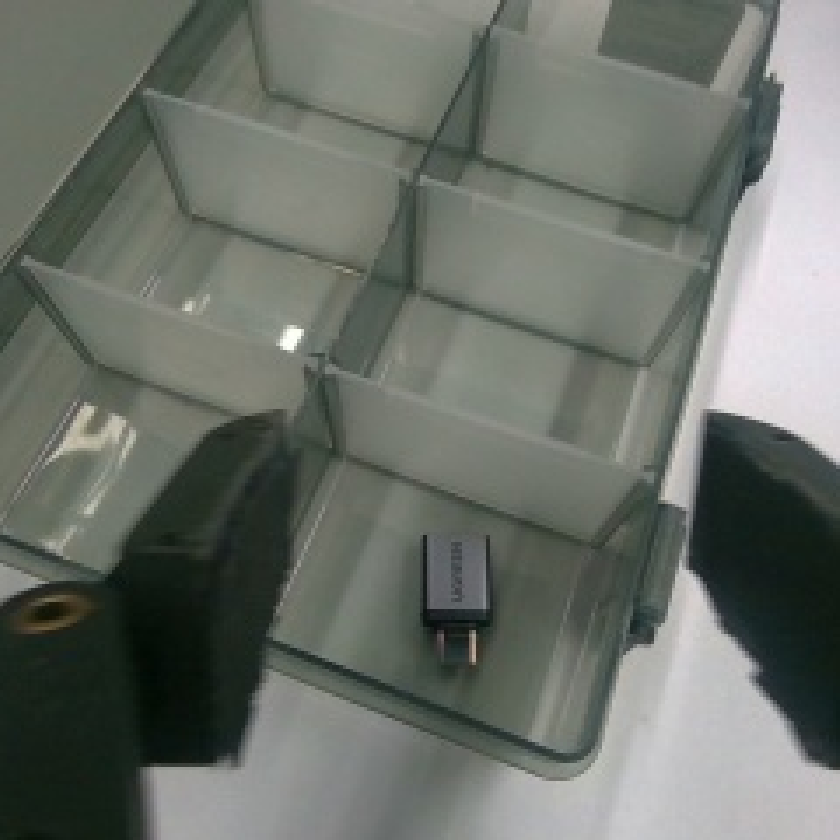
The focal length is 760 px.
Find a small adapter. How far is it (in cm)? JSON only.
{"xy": [456, 551], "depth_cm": 16.2}
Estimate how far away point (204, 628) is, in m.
0.07
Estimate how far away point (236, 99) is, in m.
0.22
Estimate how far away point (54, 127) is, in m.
0.21
